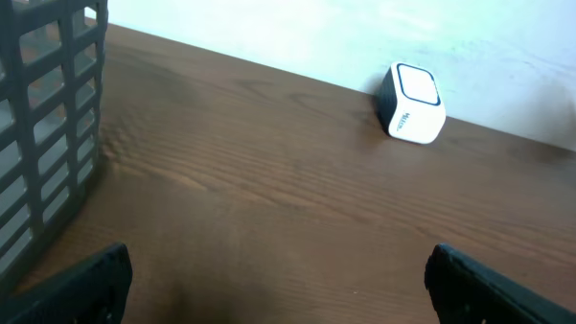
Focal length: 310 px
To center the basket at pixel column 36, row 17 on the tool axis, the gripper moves 9.7 centimeters left and 6.6 centimeters up.
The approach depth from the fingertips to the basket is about 6.6 centimeters.
